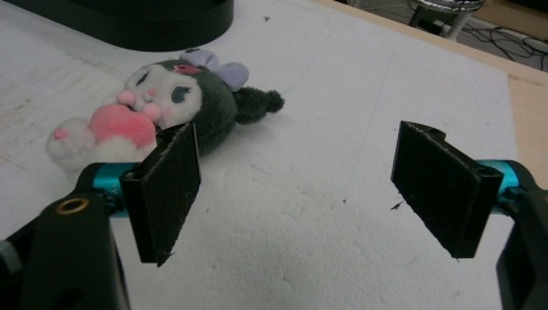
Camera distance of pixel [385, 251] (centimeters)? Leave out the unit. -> 16.5
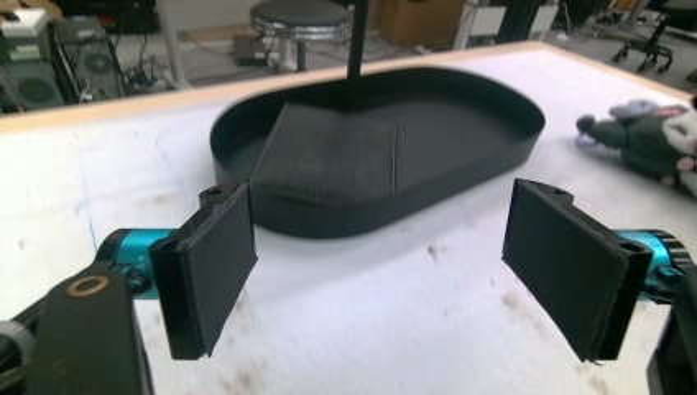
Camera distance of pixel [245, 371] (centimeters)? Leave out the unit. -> 15.6
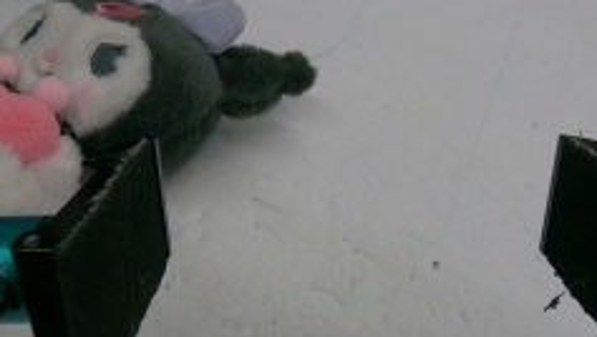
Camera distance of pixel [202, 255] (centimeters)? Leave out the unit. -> 17.5
